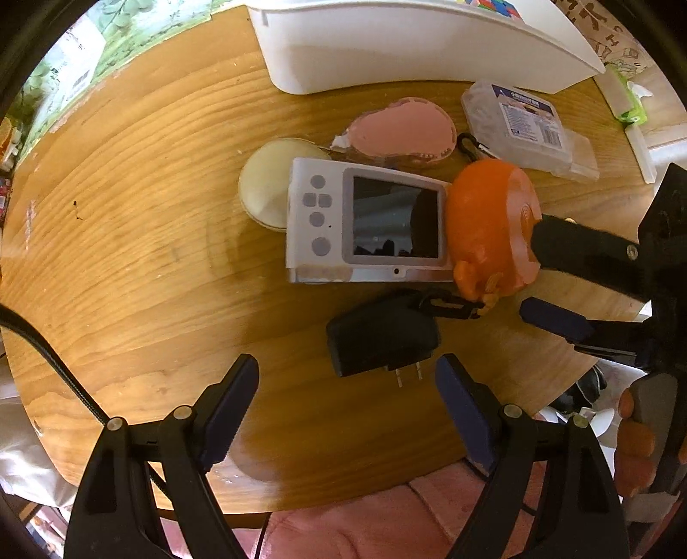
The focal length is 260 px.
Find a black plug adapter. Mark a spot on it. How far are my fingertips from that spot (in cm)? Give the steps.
Where the fingertips would meet: pixel (344, 356), depth ≈ 13.1 cm
Black plug adapter: pixel (384, 336), depth ≈ 13.2 cm
Ahead = object depth − fingertip depth = 13.2 − 13.1 = 0.1 cm
Right of the fingertips ≈ 2.0 cm
Down from the fingertips ≈ -1.0 cm
Straight-line distance = √(ahead² + right² + down²) = √(0.1² + 2.0² + (-1.0)²) = 2.2 cm
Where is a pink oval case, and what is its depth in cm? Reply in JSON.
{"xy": [403, 130], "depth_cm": 13.3}
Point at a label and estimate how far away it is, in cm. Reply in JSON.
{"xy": [520, 115], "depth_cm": 12.2}
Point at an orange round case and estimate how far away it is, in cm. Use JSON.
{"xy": [490, 232], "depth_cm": 10.5}
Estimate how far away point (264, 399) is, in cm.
14.9
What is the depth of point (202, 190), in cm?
13.8
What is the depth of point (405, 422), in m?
0.160
